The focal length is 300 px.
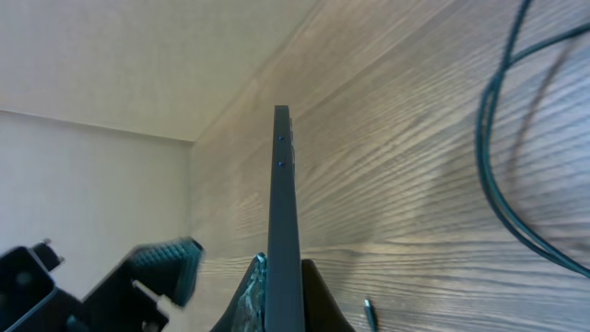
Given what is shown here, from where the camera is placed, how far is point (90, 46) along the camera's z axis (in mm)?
542

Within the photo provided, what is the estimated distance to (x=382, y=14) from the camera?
36.7 centimetres

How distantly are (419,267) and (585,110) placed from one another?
187 millimetres

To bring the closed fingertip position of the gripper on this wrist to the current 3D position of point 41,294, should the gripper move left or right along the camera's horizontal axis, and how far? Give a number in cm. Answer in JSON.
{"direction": "left", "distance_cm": 17.3}

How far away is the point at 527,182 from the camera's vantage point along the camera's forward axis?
0.759 feet

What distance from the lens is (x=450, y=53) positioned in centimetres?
29.1

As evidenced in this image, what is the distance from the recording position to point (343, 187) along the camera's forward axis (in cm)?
40.1

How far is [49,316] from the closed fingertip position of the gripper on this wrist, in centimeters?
20.9

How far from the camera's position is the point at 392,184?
1.103ft

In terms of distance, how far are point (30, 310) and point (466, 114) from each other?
371 mm

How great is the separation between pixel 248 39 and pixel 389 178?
380mm

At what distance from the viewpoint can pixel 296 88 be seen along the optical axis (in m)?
0.515

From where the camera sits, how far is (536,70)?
0.761 feet

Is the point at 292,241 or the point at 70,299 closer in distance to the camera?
the point at 292,241

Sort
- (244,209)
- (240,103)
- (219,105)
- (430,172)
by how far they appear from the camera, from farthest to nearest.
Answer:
(219,105), (240,103), (244,209), (430,172)

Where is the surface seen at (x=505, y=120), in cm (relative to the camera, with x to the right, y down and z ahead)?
(17.8, -3.7, 24.7)

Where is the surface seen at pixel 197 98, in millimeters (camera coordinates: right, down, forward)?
(-234, -165, 740)

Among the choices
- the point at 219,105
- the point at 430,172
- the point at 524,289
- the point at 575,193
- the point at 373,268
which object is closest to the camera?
the point at 575,193

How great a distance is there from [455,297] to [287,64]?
1.442ft

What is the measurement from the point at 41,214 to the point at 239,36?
71.0cm

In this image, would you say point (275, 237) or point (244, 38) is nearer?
point (275, 237)

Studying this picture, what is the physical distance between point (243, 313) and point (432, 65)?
0.319 metres

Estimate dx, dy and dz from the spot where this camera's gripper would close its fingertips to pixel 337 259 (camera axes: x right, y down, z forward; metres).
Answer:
(0.061, 0.092, 0.305)

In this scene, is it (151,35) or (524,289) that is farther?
(151,35)

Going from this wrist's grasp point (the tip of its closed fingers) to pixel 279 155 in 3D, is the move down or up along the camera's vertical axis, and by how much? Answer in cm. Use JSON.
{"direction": "up", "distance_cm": 3.9}

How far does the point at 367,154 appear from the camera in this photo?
0.371 metres

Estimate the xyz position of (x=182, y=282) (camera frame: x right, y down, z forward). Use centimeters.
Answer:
(-9.2, 9.8, 24.8)
